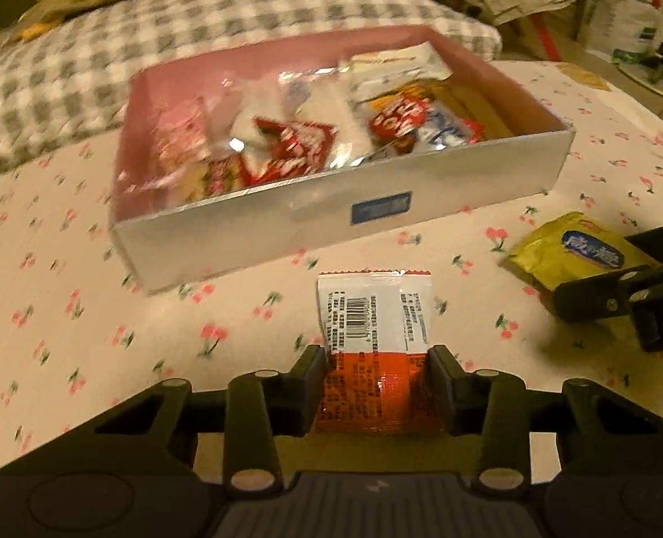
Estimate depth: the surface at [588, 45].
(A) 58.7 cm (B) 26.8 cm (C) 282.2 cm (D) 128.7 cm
(D)
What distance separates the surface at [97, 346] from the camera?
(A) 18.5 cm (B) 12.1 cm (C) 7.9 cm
(A)
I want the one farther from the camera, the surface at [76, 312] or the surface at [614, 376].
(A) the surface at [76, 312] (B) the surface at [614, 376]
(A)
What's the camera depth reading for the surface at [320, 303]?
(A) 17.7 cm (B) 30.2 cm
(A)
